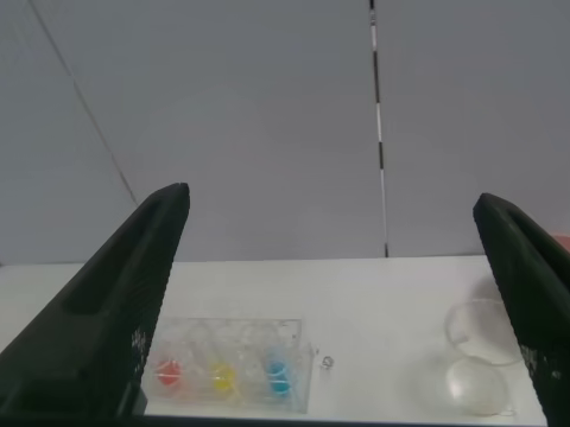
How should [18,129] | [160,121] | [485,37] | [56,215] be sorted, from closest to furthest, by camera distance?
[485,37], [160,121], [18,129], [56,215]

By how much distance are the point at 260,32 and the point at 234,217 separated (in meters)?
0.28

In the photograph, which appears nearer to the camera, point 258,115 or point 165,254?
point 165,254

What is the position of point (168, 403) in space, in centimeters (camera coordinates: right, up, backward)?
(-14.9, -24.4, -49.3)

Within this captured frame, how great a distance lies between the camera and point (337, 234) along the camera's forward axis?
1.970ft

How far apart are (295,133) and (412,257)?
0.27 metres

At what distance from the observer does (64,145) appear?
591mm

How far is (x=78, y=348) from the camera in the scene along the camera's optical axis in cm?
6.9

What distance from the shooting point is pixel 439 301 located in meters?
0.53

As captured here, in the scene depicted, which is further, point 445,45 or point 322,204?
point 322,204

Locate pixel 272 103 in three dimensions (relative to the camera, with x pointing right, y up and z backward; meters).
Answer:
(-0.015, 0.138, -0.487)

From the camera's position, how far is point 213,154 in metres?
0.55

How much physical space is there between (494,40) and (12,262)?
3.022 ft

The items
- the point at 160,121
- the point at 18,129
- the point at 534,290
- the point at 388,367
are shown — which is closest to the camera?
the point at 534,290

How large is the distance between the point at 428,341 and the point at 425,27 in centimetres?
37.1

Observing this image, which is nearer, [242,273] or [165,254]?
[165,254]

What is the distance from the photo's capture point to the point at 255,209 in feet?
1.96

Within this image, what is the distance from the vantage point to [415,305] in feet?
1.74

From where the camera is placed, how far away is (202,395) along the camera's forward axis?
491mm

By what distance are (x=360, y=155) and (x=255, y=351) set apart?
28.1 cm

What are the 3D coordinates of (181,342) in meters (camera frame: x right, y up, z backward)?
(-0.128, -0.159, -0.478)

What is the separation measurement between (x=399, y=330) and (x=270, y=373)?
0.18 metres

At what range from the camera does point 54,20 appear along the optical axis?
18.57 inches
